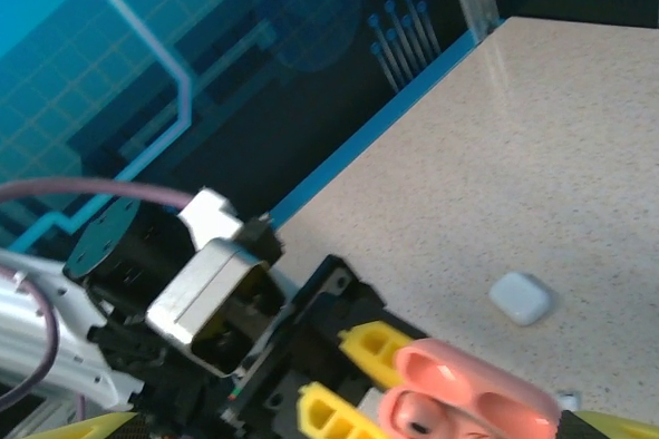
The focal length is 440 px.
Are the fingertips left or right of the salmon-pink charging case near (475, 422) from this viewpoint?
left
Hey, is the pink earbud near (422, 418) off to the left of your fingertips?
nope
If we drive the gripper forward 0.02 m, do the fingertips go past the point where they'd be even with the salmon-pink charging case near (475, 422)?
nope
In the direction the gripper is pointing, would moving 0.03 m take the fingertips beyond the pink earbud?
nope
